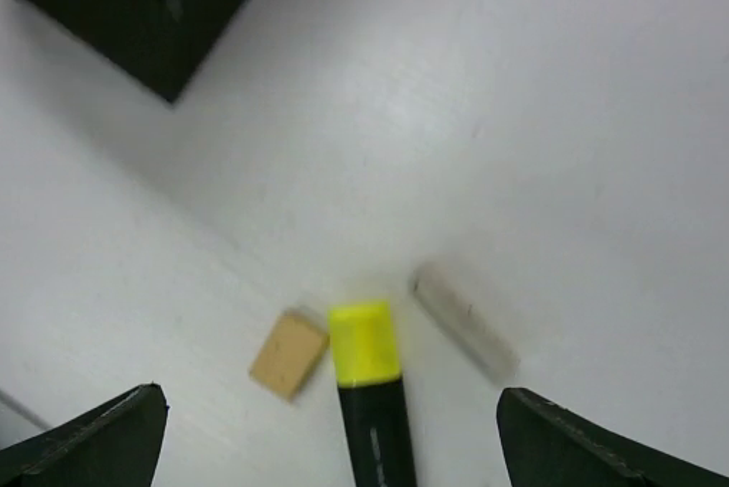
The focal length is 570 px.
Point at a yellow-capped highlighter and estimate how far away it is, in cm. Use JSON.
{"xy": [376, 436], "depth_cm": 23.0}
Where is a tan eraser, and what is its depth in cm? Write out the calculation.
Position in the image: (289, 354)
Edge pixels: (268, 388), (312, 318)
Span in the image = √((312 - 268)² + (388 - 318)²) = 83 px
Actual span ≈ 3.5 cm
Depth = focal length × actual span / span in the image = 570 × 3.5 / 83 = 24.0 cm
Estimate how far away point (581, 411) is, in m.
0.23
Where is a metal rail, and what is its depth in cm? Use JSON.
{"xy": [0, 401], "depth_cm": 27.4}
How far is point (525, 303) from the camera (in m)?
0.23
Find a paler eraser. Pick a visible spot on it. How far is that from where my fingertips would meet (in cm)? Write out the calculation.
Where the fingertips would meet: at (328, 398), depth ≈ 14.9 cm
Paler eraser: at (462, 319), depth ≈ 21.8 cm
Forward = object depth - fingertip depth = 21.8 - 14.9 = 6.9 cm
Right of the fingertips ≈ 5.2 cm
Down from the fingertips ≈ -2.1 cm
Total distance = √(forward² + right² + down²) = √(6.9² + 5.2² + (-2.1)²) = 8.9 cm
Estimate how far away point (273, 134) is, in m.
0.24
